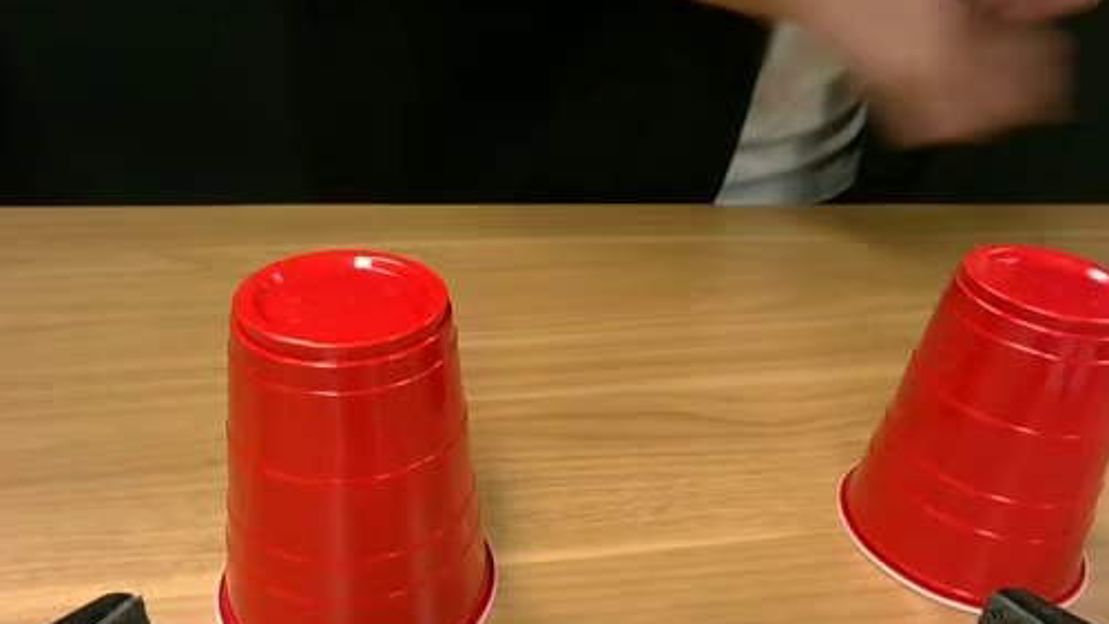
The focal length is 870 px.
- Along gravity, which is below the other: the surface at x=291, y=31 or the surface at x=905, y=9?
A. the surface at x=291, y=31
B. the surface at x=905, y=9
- A.
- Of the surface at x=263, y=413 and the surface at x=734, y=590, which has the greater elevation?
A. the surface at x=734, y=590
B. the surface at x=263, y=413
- B.
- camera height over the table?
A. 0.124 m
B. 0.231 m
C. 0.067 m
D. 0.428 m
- B.
